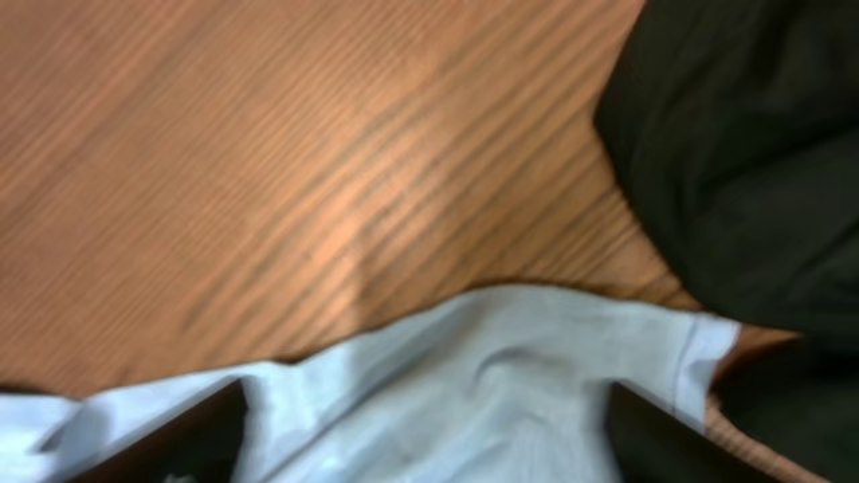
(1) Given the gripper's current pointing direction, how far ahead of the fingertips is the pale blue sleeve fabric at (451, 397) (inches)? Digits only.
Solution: 3.0
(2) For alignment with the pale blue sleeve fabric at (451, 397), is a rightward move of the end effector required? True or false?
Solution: True
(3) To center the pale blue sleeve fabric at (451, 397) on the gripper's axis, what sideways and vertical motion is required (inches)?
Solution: right: 0.4 / down: 2.9
